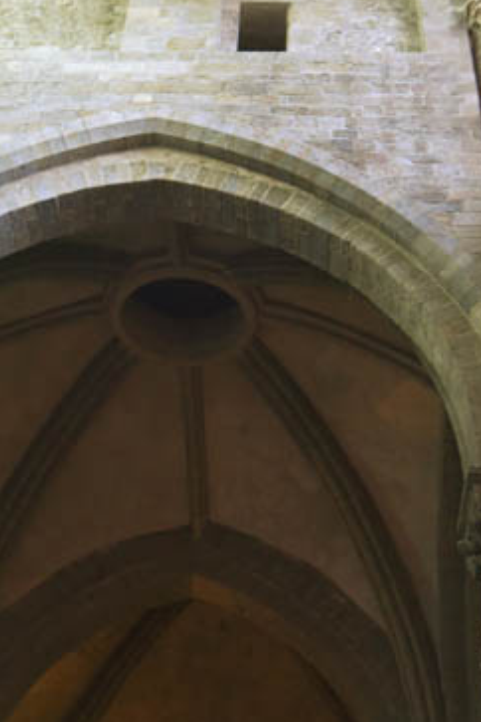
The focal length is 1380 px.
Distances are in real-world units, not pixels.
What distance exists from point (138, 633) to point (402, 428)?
5.12 metres

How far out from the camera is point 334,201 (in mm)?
9078

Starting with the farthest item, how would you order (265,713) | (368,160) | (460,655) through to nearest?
(265,713)
(460,655)
(368,160)

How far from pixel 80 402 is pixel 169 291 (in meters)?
1.36

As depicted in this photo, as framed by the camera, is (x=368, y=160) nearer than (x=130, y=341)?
Yes

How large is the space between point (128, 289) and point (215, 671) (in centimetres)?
632

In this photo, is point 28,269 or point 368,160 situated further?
point 28,269

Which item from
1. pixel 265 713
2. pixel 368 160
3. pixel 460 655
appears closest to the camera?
pixel 368 160

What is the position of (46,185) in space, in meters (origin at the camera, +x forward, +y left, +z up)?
(9.27, 1.31, 1.18)

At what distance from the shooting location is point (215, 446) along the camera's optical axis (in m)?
13.5

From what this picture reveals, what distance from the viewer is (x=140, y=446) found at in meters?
13.5

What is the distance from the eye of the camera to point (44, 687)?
52.3 ft

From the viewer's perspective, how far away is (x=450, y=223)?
346 inches

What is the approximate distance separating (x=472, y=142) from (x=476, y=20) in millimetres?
1270

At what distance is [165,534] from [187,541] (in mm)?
232

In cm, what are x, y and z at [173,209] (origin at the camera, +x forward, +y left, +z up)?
(955, 46, 105)

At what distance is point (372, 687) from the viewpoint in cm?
1230

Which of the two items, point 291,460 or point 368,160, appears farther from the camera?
point 291,460

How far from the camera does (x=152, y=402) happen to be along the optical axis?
44.2 ft

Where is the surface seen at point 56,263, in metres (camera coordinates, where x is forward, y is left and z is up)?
(12.20, 1.63, 0.86)

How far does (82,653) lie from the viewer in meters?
16.1

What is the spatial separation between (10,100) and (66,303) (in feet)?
10.3

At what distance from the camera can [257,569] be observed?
13251 mm
